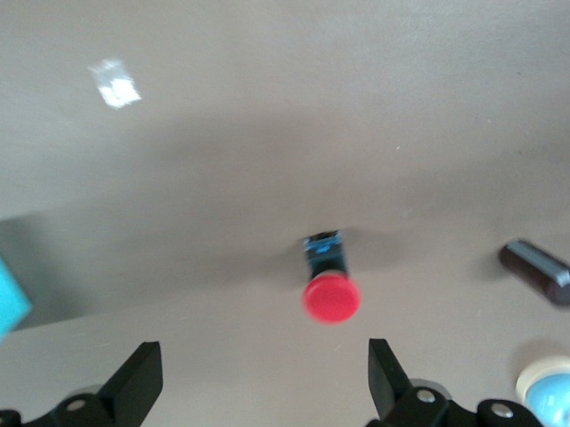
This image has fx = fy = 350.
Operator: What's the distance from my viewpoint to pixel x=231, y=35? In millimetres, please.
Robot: Around 246 millimetres.
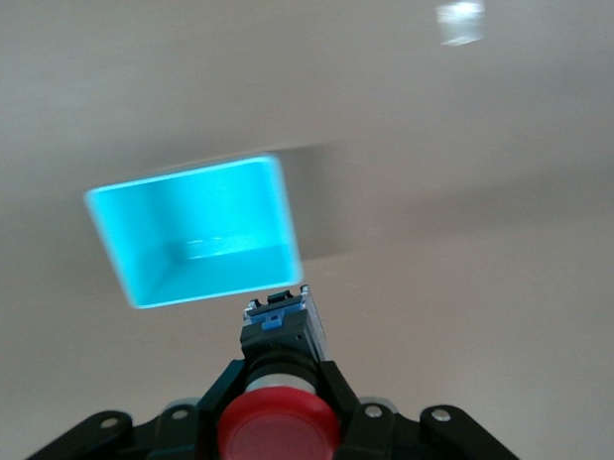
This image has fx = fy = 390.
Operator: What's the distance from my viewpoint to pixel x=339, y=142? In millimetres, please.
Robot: Around 344 millimetres.
